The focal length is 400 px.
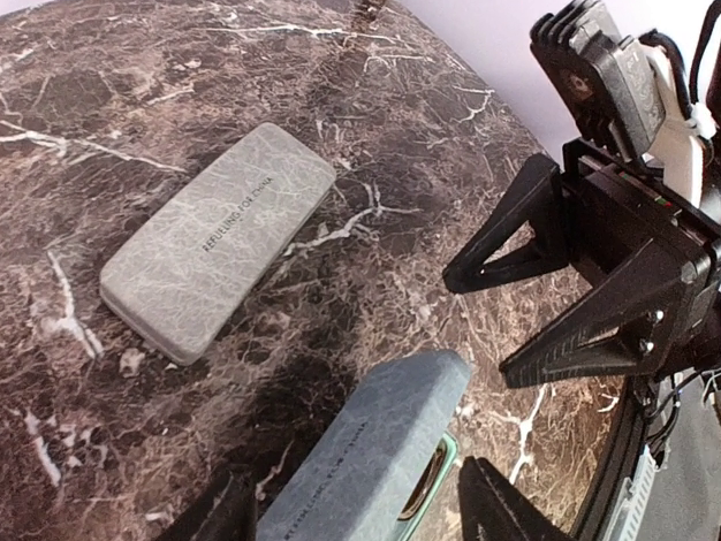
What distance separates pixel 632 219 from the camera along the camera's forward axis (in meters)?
0.14

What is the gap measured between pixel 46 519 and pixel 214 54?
37.3 cm

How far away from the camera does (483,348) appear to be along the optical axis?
0.999 ft

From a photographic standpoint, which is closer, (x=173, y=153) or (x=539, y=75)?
(x=173, y=153)

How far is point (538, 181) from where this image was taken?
0.569 feet

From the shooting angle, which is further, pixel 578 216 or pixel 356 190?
pixel 356 190

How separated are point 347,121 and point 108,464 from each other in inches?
12.84

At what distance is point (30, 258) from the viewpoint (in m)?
0.17

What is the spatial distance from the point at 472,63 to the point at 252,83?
19.32 inches

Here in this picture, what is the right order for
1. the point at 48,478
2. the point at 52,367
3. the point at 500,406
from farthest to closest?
the point at 500,406 → the point at 52,367 → the point at 48,478

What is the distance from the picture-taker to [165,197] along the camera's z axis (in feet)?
0.76

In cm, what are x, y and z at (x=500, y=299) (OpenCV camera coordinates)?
(12.6, 2.6, 34.1)

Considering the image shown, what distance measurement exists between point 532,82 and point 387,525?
68.6 cm

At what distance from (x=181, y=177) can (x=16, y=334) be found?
0.15 metres

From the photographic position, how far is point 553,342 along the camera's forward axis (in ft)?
0.42

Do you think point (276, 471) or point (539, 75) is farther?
point (539, 75)

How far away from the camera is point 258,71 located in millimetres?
325

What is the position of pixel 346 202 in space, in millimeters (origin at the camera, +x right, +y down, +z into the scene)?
(-11, -53, 303)

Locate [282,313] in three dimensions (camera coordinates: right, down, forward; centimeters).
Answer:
(-4.7, 2.6, 23.7)

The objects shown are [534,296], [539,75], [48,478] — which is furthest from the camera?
[539,75]

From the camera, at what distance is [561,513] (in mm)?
268

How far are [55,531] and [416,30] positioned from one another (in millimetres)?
704

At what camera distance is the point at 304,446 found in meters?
0.21
